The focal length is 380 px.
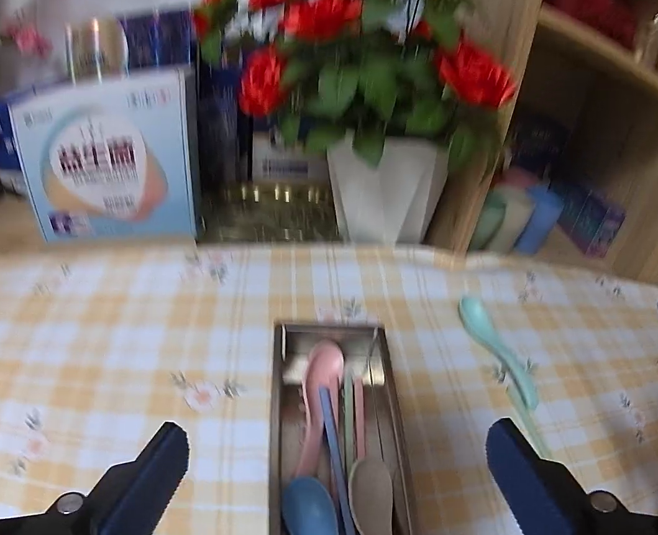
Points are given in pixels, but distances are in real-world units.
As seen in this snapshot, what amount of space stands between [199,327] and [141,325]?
0.206 feet

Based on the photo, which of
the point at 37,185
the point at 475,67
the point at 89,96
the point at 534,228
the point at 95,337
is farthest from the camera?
the point at 534,228

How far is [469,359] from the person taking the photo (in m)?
0.368

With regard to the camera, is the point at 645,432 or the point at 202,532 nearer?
the point at 202,532

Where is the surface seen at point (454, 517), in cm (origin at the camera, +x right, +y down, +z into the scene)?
(9.7, 18.8, 23.5)

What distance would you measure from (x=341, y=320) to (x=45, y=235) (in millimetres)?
492

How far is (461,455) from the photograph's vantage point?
11.01 inches

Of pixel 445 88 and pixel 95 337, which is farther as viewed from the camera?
pixel 95 337

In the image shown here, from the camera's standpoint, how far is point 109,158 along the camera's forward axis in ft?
1.451

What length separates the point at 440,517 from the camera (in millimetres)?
235

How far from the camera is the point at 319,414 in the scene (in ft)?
0.938

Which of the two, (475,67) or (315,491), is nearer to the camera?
(315,491)

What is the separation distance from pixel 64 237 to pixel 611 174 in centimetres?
101.3

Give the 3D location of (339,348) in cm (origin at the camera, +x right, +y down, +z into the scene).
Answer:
(0.9, 7.2, 33.5)

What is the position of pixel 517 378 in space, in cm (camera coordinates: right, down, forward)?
(18.8, 10.6, 33.5)

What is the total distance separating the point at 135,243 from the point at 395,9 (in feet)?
1.487

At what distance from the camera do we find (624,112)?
1.828ft

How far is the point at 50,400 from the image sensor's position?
27.0cm

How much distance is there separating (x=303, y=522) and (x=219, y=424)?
0.111 meters

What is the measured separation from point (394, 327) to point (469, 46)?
0.294 meters

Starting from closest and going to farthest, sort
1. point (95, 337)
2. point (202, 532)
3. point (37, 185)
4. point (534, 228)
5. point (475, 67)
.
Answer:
point (202, 532) → point (475, 67) → point (95, 337) → point (37, 185) → point (534, 228)

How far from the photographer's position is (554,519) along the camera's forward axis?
0.197 ft

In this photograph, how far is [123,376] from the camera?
1.004ft
